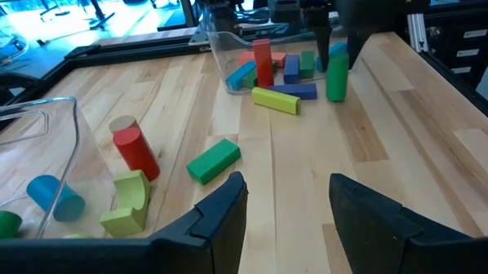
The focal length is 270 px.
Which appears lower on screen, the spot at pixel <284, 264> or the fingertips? the spot at pixel <284, 264>
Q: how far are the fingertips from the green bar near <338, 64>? 28.5 centimetres
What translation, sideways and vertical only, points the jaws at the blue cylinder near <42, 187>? 24.6 centimetres to the left, then 8.6 centimetres down
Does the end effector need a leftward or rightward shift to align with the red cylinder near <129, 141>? left
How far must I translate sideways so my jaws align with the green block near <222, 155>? 5.9 centimetres to the left
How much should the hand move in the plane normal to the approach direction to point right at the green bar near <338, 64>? 8.8 centimetres to the right, then 3.2 centimetres up
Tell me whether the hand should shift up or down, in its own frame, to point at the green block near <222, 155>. down
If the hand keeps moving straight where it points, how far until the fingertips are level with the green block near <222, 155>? 19.0 centimetres
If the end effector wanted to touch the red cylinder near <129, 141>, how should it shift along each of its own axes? 15.2 centimetres to the left, then 4.0 centimetres down, then 16.4 centimetres forward
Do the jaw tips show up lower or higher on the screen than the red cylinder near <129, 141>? lower
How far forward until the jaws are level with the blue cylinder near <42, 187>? 14.7 centimetres
